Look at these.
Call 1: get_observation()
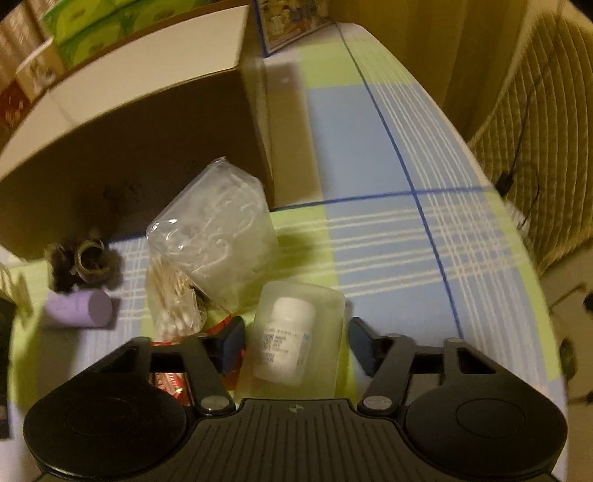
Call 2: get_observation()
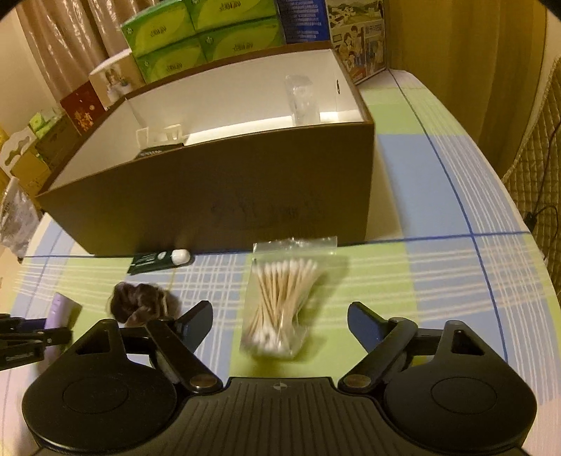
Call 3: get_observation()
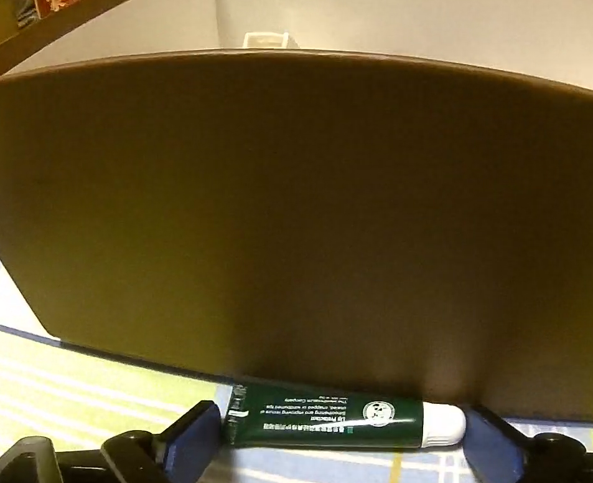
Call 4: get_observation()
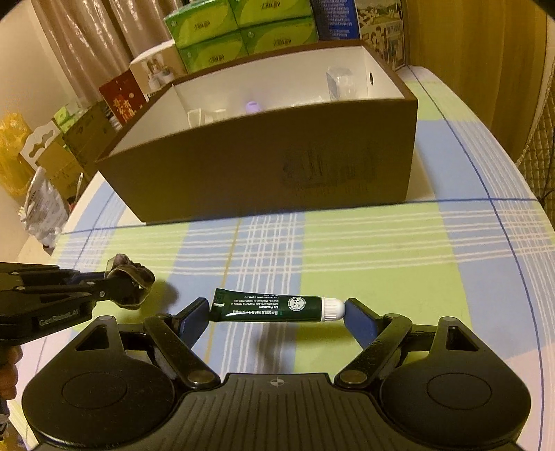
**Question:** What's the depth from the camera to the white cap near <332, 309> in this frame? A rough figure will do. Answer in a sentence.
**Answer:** The estimated depth of the white cap near <332, 309> from the camera is 0.13 metres.

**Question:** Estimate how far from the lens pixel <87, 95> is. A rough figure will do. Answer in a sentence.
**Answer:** By my estimate, pixel <87, 95> is 1.26 metres from the camera.

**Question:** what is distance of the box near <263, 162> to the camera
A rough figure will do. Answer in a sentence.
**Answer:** From the lens, the box near <263, 162> is about 0.23 metres away.

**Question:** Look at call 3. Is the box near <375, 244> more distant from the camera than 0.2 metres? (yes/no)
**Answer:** no

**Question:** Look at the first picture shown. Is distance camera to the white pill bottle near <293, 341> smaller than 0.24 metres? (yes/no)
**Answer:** yes

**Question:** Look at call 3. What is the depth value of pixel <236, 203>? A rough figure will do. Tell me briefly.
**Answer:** The distance from the camera to pixel <236, 203> is 0.10 metres.

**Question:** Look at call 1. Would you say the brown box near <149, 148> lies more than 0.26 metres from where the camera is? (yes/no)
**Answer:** no

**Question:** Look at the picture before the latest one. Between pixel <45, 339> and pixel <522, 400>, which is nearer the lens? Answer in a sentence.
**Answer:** The nearer to the camera, of pixel <522, 400> and pixel <45, 339>, is pixel <522, 400>.

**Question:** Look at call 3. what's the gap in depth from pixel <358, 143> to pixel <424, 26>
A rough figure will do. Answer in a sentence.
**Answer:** Pixel <424, 26> sits deeper in the scene than pixel <358, 143>, by 0.20 metres.

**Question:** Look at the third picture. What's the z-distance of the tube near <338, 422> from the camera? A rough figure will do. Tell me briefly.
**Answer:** The tube near <338, 422> sits 0.14 metres from the camera.

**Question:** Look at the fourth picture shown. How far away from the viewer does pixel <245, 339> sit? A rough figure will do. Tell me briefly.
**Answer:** Pixel <245, 339> appears at a camera distance of 0.20 metres.

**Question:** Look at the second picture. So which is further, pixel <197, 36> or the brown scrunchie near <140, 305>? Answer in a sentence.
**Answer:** Ranking pixel <197, 36> and the brown scrunchie near <140, 305> by depth, the farther comes out as pixel <197, 36>.

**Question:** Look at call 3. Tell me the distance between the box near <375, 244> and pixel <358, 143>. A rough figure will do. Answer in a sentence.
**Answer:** The segment joining the box near <375, 244> and pixel <358, 143> has a length of 0.03 metres.

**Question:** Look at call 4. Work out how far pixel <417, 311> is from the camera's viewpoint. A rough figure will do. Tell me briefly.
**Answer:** Measured from the camera, pixel <417, 311> is 0.18 metres away.

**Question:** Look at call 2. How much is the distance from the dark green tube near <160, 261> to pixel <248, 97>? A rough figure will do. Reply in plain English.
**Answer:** Straight-line distance, the dark green tube near <160, 261> to pixel <248, 97>: 0.27 metres.

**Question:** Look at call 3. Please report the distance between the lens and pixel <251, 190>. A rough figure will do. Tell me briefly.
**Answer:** Pixel <251, 190> lies at roughly 0.10 metres from the camera.

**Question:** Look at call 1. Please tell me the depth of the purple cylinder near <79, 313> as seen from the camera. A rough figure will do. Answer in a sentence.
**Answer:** Measured from the camera, the purple cylinder near <79, 313> is 0.16 metres away.

